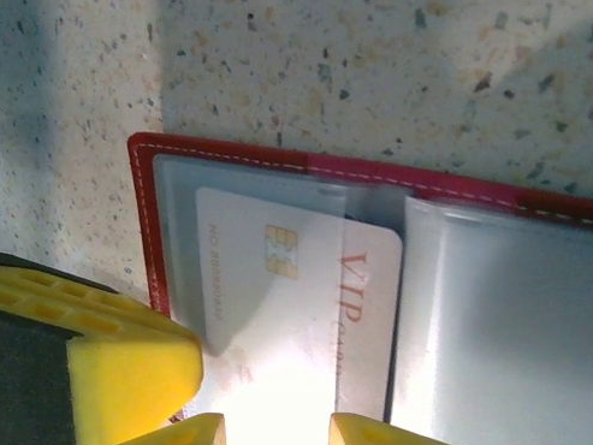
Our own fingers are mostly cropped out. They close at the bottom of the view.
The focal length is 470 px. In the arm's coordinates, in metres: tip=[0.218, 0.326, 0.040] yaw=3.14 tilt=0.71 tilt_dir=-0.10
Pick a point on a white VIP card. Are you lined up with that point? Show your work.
White VIP card: at (371, 260)
Spot straight below the gripper: (346, 376)
Error right in the picture ≈ 0.004 m
Error up in the picture ≈ 0.031 m
Picture right, in the arm's axes = (cos(yaw), sin(yaw)) = (cos(3.14), sin(3.14)) = (-1.000, 0.002)
Picture up, in the arm's axes = (-sin(yaw), cos(yaw)) = (-0.002, -1.000)
Move = error right × picture right + error up × picture up = 0.004 × (-1.000, 0.002) + 0.031 × (-0.002, -1.000) = (-0.004, -0.031) m
Target = tip + move = (0.218, 0.326) + (-0.004, -0.031) = (0.214, 0.295) m
Distance to move = √((-0.004)² + (-0.031)²) = 0.031 m
Lined up (within 0.02 m)? 0.031 ≥ 0.02, so no
